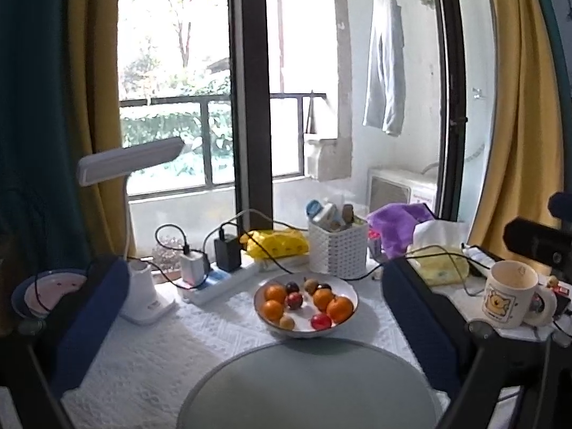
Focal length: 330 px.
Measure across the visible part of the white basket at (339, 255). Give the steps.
True size ≈ 11.6 cm
Opposite edges: (309, 251), (367, 250)
Size in pixels = √((367 − 309)² + (251 − 250)²) = 58 px
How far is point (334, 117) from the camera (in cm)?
238.1
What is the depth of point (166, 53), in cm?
72.3
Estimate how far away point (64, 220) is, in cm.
50.8
